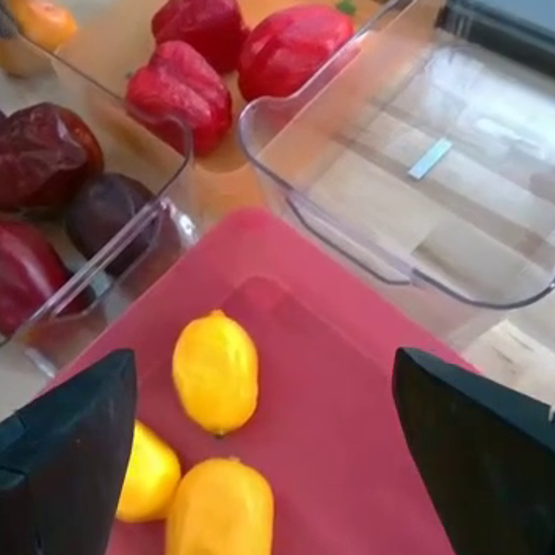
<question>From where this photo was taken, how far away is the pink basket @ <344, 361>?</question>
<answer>Estimated at 0.312 metres.</answer>
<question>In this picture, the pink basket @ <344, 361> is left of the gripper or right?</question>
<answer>I'd say right.</answer>
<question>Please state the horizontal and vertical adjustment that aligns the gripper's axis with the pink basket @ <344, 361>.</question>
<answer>Shift 0.059 metres right and 0.098 metres down.</answer>
